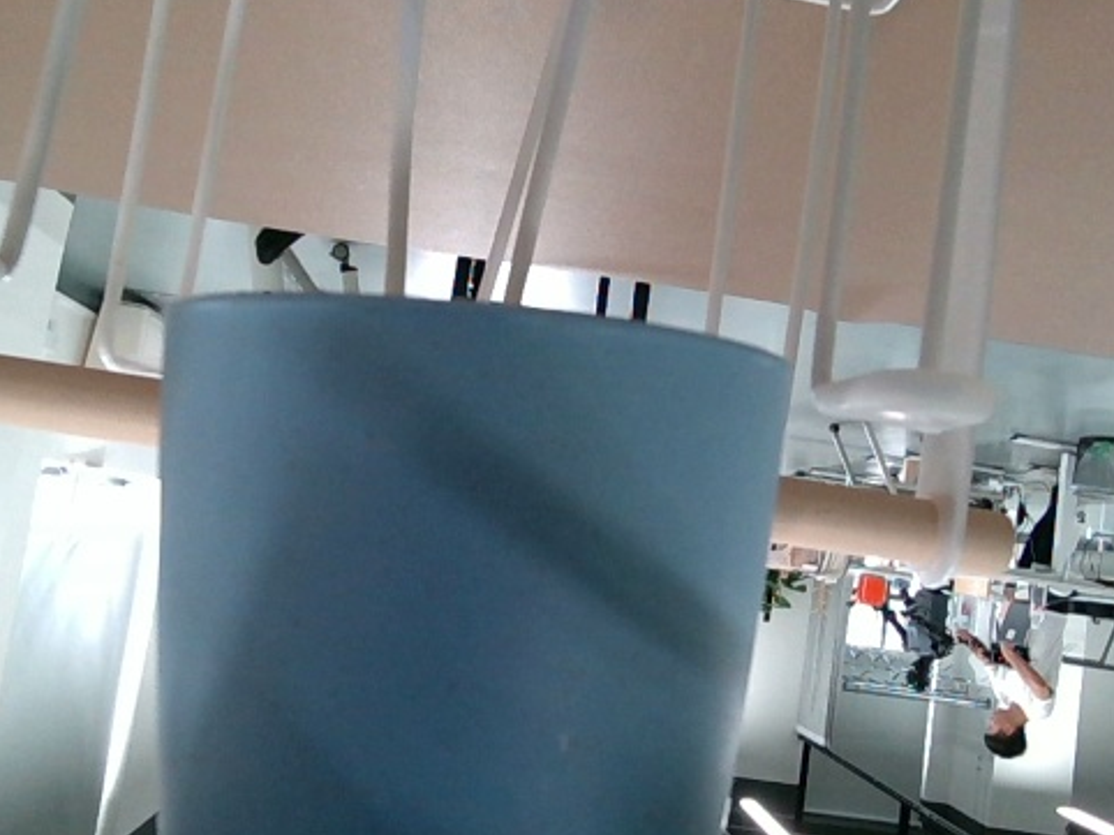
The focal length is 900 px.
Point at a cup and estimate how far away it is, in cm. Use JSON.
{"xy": [470, 530], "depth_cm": 8.6}
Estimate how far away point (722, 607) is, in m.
0.10
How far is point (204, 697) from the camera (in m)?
0.10
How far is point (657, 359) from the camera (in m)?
0.09
